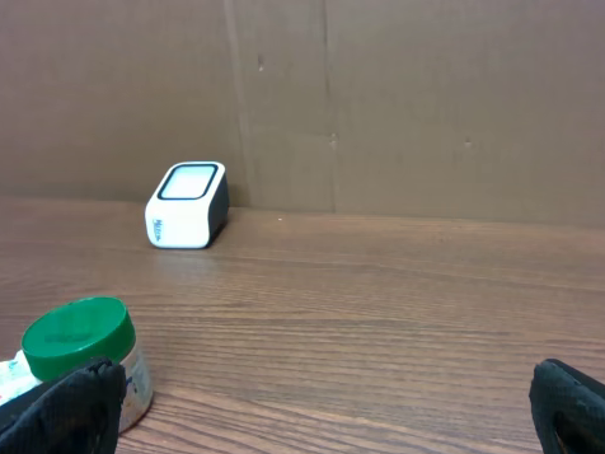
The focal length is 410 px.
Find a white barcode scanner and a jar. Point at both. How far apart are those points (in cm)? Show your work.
White barcode scanner: at (188, 205), depth ≈ 54.9 cm
Jar: at (83, 331), depth ≈ 27.8 cm
Offset across the image ≈ 10.3 cm
Depth offset = 54.9 - 27.8 = 27.1 cm
Straight-line distance = √(offset across the image² + depth offset²) = √(10.3² + 27.1²) = 29.0 cm
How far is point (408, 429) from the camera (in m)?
0.295
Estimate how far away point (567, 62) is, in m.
0.498
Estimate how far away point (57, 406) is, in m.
0.073
